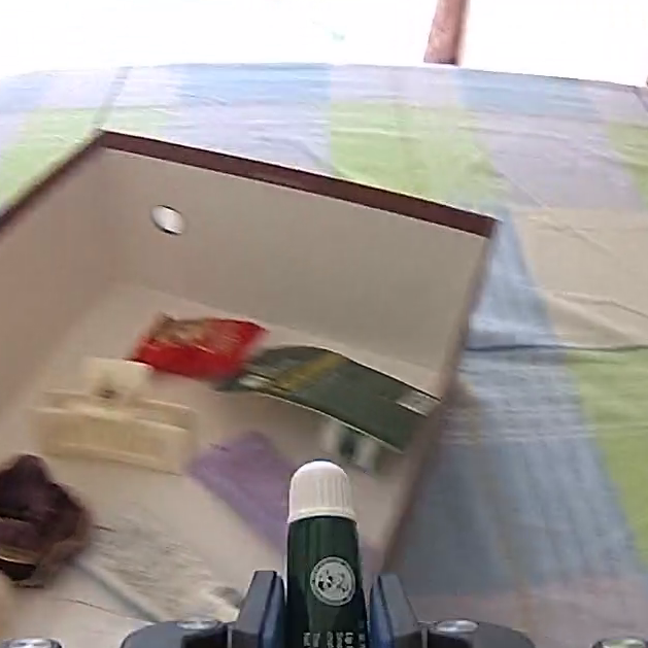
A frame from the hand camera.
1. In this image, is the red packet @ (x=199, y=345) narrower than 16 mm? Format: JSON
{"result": false}
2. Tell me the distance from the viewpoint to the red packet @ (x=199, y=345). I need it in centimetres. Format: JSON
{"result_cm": 44.0}
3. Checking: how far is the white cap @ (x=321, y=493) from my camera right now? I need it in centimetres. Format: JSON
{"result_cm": 16.1}
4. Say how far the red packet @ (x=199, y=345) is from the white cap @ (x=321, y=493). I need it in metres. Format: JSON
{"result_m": 0.293}
